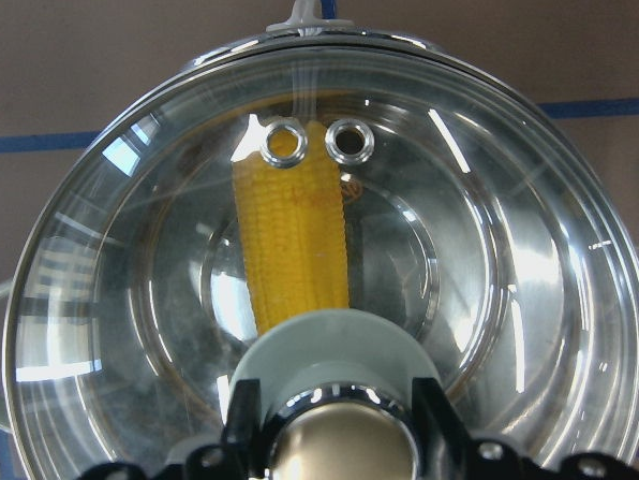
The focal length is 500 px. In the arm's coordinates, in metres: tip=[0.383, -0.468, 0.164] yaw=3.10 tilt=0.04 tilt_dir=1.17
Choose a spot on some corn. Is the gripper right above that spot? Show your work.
Corn: pixel (290, 208)
Spot straight below the gripper: (336, 405)
Offset right in the picture ≈ -0.016 m
Offset up in the picture ≈ 0.057 m
Picture right, in the arm's axes = (cos(yaw), sin(yaw)) = (cos(3.10), sin(3.10)) = (-0.999, 0.042)
Picture up, in the arm's axes = (-sin(yaw), cos(yaw)) = (-0.042, -0.999)
Move = offset right × picture right + offset up × picture up = -0.016 × (-0.999, 0.042) + 0.057 × (-0.042, -0.999) = (0.014, -0.058) m
Goal = tip + move = (0.383, -0.468) + (0.014, -0.058) = (0.397, -0.526) m
Length of the move = √(0.014² + (-0.058)²) = 0.060 m
Lined up (within 0.02 m)? 0.060 ≥ 0.02, so no
